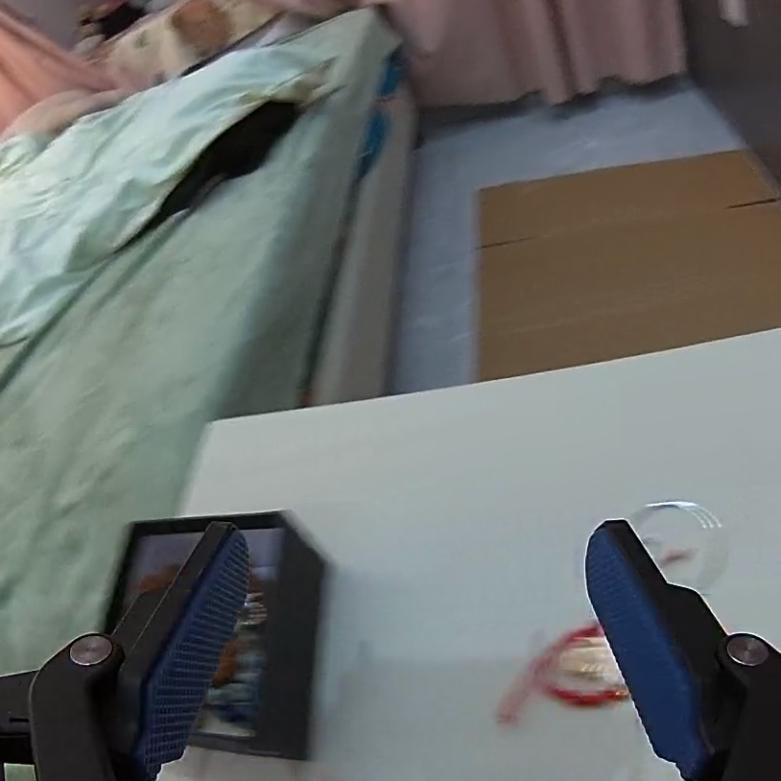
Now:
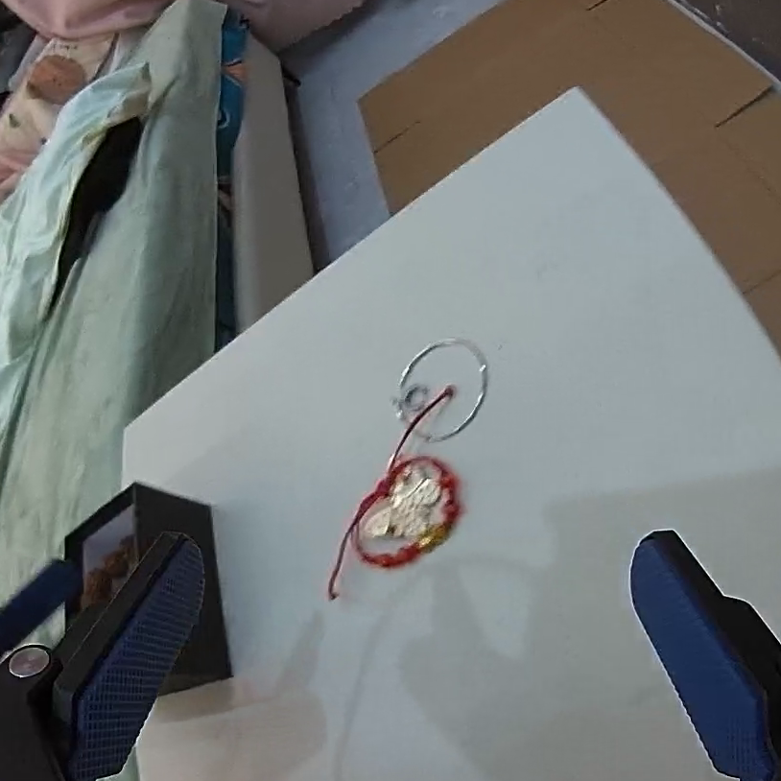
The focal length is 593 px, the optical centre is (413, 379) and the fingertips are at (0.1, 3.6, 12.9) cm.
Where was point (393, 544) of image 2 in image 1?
[585, 684]
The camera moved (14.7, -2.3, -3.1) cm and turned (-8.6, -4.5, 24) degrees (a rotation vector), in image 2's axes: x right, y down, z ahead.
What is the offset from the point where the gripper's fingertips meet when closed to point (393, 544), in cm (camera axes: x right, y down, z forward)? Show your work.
Same point in image 1: (585, 684)
Lens distortion: too large to triangulate
Estimated depth ≈ 27.2 cm
Right of the camera ≈ -1.0 cm
Down from the camera ≈ 7.8 cm
Offset = (right, down, depth) − fingertips = (-1.0, 7.8, 27.2) − (0.1, 3.6, 12.9) = (-1.1, 4.2, 14.3) cm
Between the fingers? no
